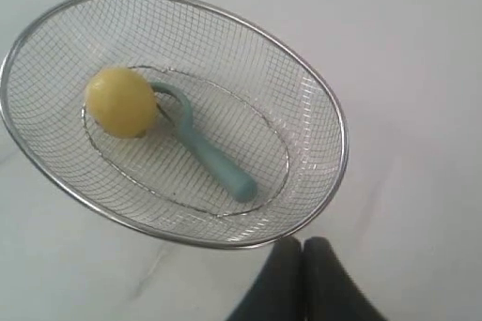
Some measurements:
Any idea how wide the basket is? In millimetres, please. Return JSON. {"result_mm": 310}
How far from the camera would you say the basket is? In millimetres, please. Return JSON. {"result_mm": 433}
